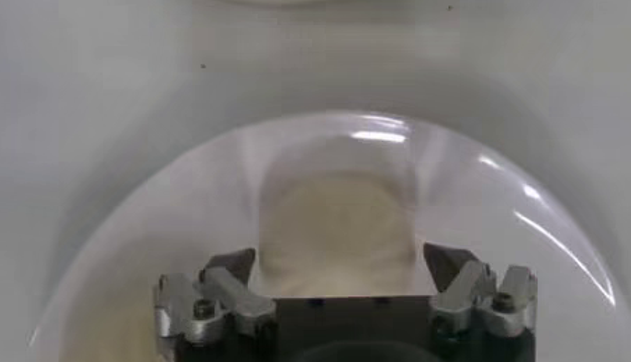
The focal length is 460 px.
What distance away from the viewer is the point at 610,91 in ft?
0.907

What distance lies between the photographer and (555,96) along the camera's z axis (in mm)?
275

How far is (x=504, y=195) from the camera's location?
0.253 metres

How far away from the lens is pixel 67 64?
26.6 centimetres

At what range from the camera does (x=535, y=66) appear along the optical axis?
277mm

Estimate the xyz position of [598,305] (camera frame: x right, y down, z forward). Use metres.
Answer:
(0.154, 0.068, 0.247)

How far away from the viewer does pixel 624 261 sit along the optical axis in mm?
268

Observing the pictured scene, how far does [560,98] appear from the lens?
275 millimetres

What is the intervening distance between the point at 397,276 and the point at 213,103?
14.3cm

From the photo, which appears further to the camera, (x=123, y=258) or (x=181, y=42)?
(x=181, y=42)

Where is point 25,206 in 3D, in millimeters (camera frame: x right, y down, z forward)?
(-161, 14, 259)

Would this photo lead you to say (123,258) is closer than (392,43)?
Yes

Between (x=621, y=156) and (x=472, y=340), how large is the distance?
19.2 centimetres

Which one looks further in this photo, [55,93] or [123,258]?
[55,93]

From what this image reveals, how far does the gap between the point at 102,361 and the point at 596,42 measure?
13.17 inches

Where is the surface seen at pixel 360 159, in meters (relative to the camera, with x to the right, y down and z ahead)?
(0.025, -0.012, 0.251)

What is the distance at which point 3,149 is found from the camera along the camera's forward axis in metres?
0.261

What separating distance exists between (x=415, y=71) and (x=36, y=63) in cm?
22.3

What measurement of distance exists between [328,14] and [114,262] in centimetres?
18.3

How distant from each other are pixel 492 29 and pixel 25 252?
30.1 cm

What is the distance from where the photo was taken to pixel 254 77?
0.270 metres
